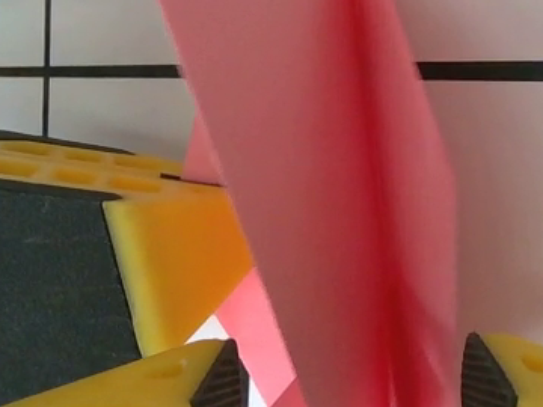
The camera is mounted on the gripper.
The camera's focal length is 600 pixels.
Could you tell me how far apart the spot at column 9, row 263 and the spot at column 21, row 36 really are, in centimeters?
Looks like 14.5 cm.
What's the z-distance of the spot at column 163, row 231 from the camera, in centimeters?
About 11.7 cm from the camera.
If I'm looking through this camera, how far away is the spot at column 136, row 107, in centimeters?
It's about 18.8 cm away.
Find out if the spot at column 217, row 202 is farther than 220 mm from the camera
Nope
